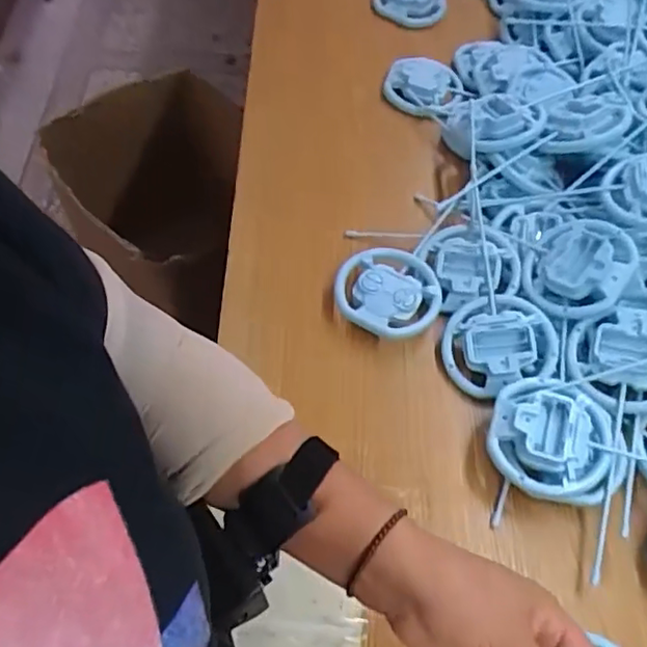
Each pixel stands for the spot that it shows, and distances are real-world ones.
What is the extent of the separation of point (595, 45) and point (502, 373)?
0.48 meters

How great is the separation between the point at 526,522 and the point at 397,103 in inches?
21.73

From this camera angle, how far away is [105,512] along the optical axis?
19.4 cm

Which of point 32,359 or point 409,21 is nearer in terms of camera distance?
point 32,359

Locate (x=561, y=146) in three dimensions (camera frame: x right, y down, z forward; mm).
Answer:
(257, -191, 699)

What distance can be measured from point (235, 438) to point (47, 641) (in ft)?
0.63

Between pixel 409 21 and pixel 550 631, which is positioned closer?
pixel 550 631

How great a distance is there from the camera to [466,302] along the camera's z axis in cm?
65.2

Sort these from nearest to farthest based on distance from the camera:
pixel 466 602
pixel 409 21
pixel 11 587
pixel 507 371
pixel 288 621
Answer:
pixel 11 587
pixel 466 602
pixel 288 621
pixel 507 371
pixel 409 21

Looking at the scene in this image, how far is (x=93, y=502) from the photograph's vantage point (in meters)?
0.19

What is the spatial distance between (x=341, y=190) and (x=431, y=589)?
87.4 centimetres

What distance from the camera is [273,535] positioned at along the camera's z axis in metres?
0.36

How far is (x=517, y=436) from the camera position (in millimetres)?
541

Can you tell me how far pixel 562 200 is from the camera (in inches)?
27.45

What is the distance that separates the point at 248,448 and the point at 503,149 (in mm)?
511

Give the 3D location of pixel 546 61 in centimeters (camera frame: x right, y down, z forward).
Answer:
(28.1, -32.9, 81.3)

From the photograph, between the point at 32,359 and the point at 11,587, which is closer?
the point at 11,587

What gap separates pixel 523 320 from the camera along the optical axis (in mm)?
618

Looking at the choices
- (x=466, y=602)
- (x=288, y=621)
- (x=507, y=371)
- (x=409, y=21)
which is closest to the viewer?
(x=466, y=602)

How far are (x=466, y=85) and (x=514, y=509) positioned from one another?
0.59 metres

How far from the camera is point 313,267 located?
4.089 ft

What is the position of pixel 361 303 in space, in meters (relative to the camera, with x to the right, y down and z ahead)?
(0.038, -0.020, 0.639)

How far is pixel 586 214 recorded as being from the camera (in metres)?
0.68
